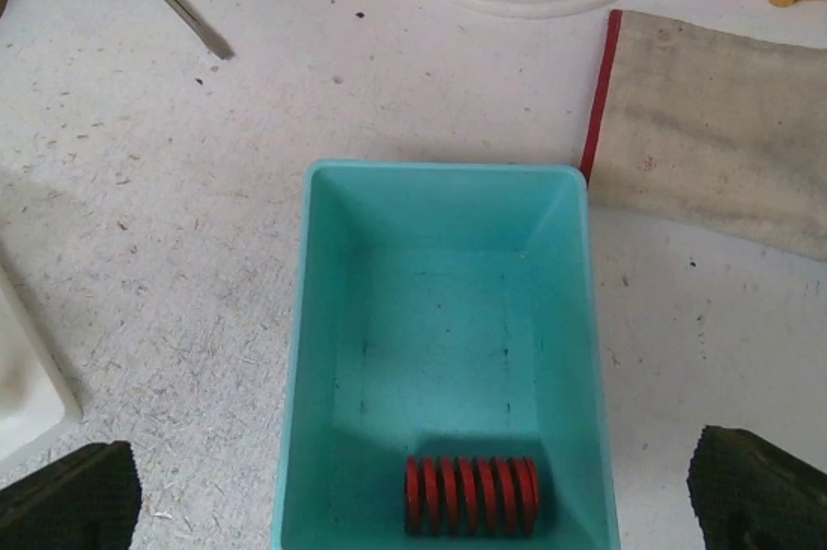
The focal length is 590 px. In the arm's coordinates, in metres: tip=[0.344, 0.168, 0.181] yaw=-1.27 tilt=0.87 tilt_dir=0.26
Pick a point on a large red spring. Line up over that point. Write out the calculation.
Large red spring: at (466, 495)
Going straight down, the gripper lands at: (391, 492)
Gap right in the picture: about 0.029 m
Gap up in the picture: about -0.002 m
Picture right, in the arm's axes = (cos(yaw), sin(yaw)) = (cos(-1.27), sin(-1.27)) = (0.296, -0.955)
Picture up, in the arm's axes = (-sin(yaw), cos(yaw)) = (0.955, 0.296)
Move = gap right * picture right + gap up * picture up = 0.029 * (0.296, -0.955) + (-0.002) * (0.955, 0.296) = (0.007, -0.028) m
New position = tip + move = (0.344, 0.168) + (0.007, -0.028) = (0.351, 0.140) m
Distance to move = sqrt(0.007^2 + (-0.028)^2) = 0.029 m
Lined up already (within 0.02 m)? 0.029 >= 0.02, so no
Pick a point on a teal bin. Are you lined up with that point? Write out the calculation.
Teal bin: at (447, 341)
Going straight down, the gripper lands at: (391, 492)
Gap right in the picture: about 0.026 m
Gap up in the picture: about 0.065 m
Picture right, in the arm's axes = (cos(yaw), sin(yaw)) = (cos(-1.27), sin(-1.27)) = (0.296, -0.955)
Picture up, in the arm's axes = (-sin(yaw), cos(yaw)) = (0.955, 0.296)
Move = gap right * picture right + gap up * picture up = 0.026 * (0.296, -0.955) + 0.065 * (0.955, 0.296) = (0.070, -0.006) m
New position = tip + move = (0.344, 0.168) + (0.070, -0.006) = (0.414, 0.162) m
Distance to move = sqrt(0.070^2 + (-0.006)^2) = 0.070 m
Lined up (within 0.02 m)? 0.070 >= 0.02, so no
